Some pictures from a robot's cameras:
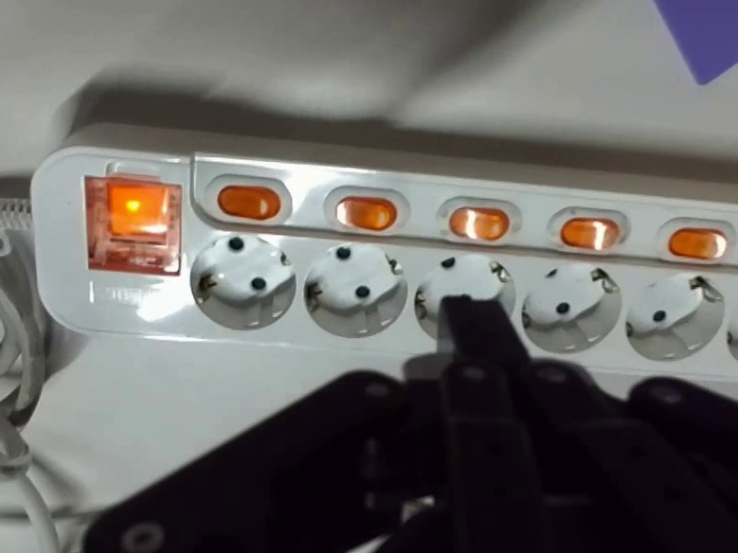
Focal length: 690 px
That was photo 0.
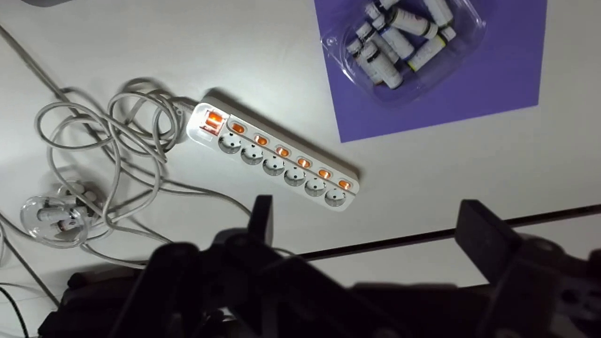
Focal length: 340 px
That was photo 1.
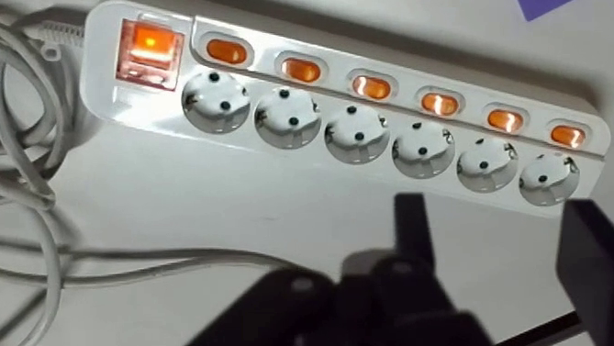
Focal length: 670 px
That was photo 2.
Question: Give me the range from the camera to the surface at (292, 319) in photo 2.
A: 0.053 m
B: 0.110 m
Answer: B

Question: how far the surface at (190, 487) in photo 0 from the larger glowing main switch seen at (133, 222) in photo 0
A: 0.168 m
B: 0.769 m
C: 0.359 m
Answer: A

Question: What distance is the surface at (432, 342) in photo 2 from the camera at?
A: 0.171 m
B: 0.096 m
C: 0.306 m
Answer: B

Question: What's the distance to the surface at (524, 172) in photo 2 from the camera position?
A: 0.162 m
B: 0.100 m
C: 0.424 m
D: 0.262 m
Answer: C

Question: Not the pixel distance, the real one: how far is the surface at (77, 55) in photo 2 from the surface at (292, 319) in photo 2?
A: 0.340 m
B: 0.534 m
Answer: A

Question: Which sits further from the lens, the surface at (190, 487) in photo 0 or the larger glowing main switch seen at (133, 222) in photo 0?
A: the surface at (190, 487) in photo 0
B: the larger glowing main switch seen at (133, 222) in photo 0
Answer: B

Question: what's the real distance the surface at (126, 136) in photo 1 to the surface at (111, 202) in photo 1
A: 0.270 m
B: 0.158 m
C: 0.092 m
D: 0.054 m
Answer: B

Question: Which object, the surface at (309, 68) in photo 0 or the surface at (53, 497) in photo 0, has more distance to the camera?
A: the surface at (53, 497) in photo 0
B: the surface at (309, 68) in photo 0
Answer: A

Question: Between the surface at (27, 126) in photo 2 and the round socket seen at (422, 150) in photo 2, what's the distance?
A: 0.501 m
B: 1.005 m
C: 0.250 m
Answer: C

